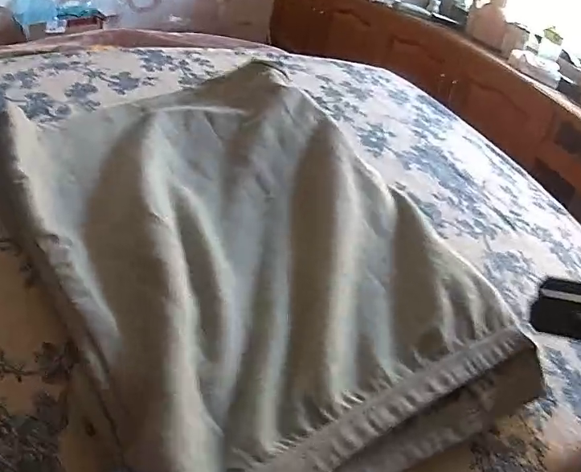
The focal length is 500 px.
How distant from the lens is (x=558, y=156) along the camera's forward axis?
1291 mm

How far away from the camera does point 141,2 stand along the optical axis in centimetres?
191.0

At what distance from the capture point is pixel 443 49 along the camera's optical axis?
156.6 cm

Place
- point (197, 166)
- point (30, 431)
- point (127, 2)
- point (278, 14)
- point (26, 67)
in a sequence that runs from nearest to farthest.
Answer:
1. point (30, 431)
2. point (197, 166)
3. point (26, 67)
4. point (127, 2)
5. point (278, 14)

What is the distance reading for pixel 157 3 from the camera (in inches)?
76.61

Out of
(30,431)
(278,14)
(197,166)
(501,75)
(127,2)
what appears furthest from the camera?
(278,14)

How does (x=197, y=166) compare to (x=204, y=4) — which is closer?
(x=197, y=166)

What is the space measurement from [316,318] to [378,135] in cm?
24.6

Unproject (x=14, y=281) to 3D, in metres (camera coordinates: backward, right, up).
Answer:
(-0.174, -0.108, -0.014)

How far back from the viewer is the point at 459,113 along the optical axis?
156.4 cm

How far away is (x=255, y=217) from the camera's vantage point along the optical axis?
8.94 inches

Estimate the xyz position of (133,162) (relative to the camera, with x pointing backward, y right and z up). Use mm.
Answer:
(-232, -73, 38)

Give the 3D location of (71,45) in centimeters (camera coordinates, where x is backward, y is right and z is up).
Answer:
(-119.2, -54.5, 54.9)

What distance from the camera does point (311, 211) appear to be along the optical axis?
0.233 meters

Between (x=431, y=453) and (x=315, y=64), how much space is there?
44.7 cm

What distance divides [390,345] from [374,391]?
25mm

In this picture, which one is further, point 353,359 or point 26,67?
point 26,67

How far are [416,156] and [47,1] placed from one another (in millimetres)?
1834

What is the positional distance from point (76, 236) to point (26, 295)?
32 mm

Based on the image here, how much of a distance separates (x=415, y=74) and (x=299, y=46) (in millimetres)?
666

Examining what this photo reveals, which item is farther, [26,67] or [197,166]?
[26,67]

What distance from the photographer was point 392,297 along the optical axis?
20.6 centimetres

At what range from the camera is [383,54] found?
177.6 cm
